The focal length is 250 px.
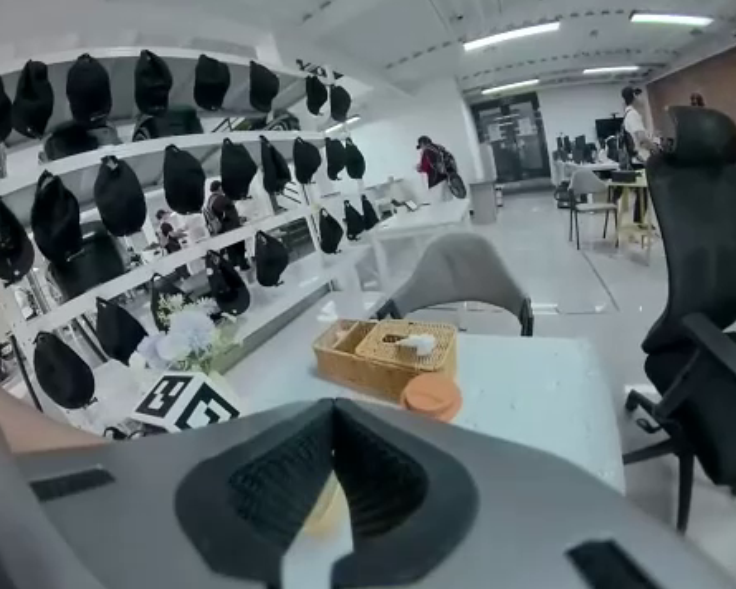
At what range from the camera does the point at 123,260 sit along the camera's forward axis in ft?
2.307

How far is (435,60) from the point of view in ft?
10.347

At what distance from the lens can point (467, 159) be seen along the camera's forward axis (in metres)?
4.418

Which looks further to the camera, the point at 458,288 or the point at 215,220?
the point at 215,220

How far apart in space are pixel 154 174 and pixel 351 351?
1270 mm

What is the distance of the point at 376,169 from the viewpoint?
502.4cm

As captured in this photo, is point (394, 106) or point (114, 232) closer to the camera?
point (114, 232)

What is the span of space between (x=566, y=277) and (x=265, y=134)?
2.635 m

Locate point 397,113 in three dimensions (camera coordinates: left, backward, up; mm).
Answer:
(-690, -4368, 3630)

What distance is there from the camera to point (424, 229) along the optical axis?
1512mm

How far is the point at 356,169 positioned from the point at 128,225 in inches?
56.55

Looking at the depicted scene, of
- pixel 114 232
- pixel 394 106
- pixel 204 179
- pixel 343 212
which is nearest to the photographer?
pixel 114 232

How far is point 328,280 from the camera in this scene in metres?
1.459

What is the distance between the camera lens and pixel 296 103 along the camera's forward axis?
5.202ft

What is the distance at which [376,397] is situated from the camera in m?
0.504

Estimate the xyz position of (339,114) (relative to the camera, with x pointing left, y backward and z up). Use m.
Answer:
(0.169, -1.507, 1.260)

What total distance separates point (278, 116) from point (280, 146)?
1.260 ft

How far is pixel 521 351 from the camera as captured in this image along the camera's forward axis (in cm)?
50.9

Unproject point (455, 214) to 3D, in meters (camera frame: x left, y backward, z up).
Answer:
(-0.575, -1.553, 0.511)

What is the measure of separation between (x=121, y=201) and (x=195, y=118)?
2.267 feet

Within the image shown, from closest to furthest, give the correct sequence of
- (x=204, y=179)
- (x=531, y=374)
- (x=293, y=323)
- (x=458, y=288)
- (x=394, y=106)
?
(x=531, y=374), (x=204, y=179), (x=458, y=288), (x=293, y=323), (x=394, y=106)

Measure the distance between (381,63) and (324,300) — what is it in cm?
381.6

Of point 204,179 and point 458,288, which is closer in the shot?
point 204,179
